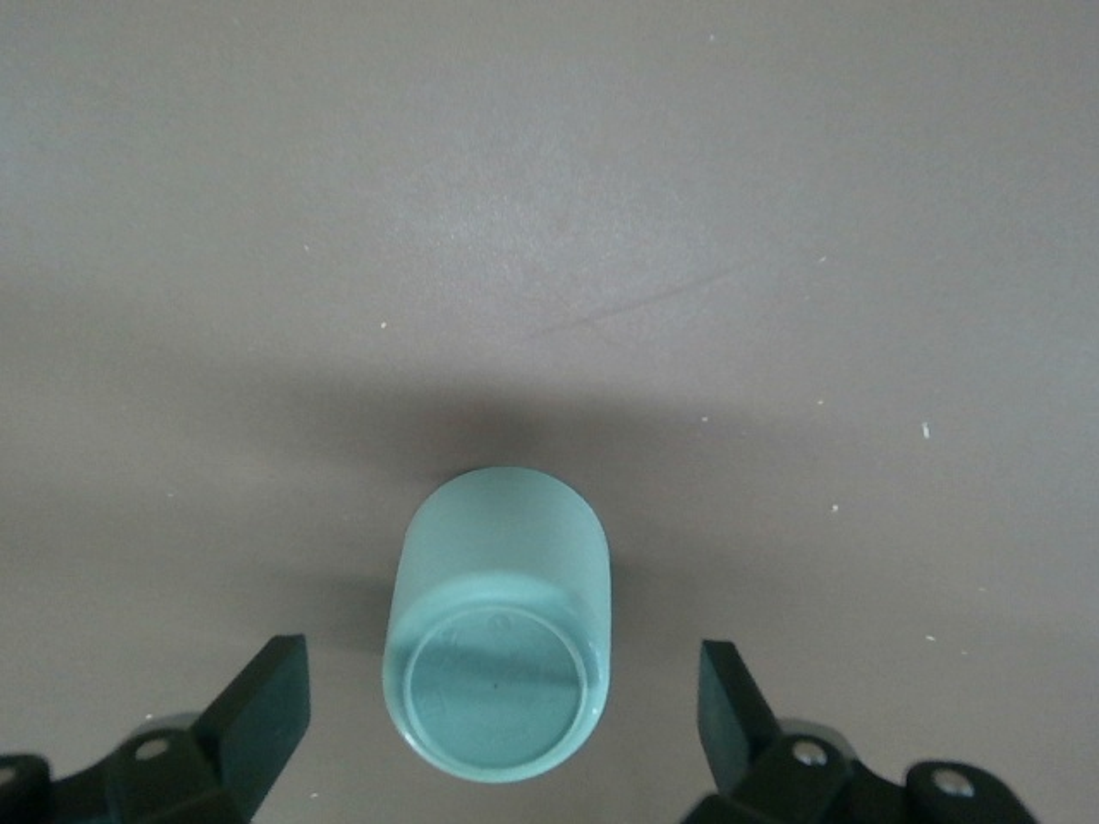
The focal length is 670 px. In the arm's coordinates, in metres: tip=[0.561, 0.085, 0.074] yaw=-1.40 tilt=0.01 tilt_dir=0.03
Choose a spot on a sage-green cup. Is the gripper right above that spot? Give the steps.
Sage-green cup: at (497, 644)
Going straight down, the gripper lands at: (510, 656)
Gap right in the picture ≈ -0.002 m
Gap up in the picture ≈ 0.004 m
Picture right, in the arm's axes = (cos(yaw), sin(yaw)) = (cos(-1.40), sin(-1.40)) = (0.170, -0.985)
Picture up, in the arm's axes = (-sin(yaw), cos(yaw)) = (0.985, 0.170)
Move = gap right × picture right + gap up × picture up = -0.002 × (0.170, -0.985) + 0.004 × (0.985, 0.170) = (0.004, 0.003) m
New position = tip + move = (0.561, 0.085) + (0.004, 0.003) = (0.565, 0.088) m
Distance to move = √(0.004² + 0.003²) = 0.005 m
Lined up (within 0.02 m)? 0.005 < 0.02, so yes
